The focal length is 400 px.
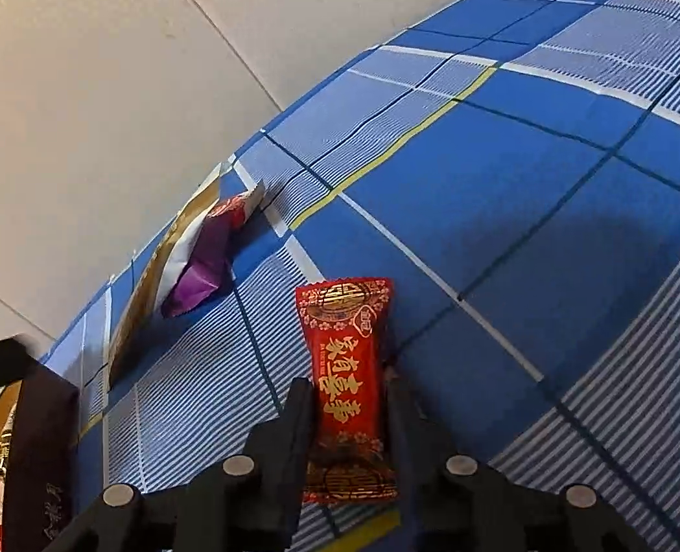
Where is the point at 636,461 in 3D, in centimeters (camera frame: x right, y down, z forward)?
(7.6, 4.8, 7.4)

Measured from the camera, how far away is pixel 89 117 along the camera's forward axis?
0.314 meters

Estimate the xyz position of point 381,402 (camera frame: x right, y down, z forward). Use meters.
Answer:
(0.011, 0.035, 0.106)

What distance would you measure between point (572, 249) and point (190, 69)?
1.211 ft

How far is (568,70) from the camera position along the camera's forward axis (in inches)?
6.95

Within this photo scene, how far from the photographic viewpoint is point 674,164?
0.364ft

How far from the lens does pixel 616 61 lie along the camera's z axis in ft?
0.522

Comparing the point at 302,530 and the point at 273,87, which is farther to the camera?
the point at 273,87

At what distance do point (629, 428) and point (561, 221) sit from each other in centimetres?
7.9

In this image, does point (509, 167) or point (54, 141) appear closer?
point (509, 167)

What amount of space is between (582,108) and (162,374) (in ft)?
0.871

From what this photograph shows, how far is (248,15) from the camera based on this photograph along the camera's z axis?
0.329m

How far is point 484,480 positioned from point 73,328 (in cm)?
41.5

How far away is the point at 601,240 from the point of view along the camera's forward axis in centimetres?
11.6

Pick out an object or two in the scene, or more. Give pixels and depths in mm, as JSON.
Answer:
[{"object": "blue checked tablecloth", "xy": [618, 168], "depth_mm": 126}, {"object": "red candy packet", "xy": [349, 350], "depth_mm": 116}, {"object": "dark lid", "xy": [34, 466], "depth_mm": 175}]

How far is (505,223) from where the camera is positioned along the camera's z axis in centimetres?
14.4

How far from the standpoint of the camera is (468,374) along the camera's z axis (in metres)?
0.118
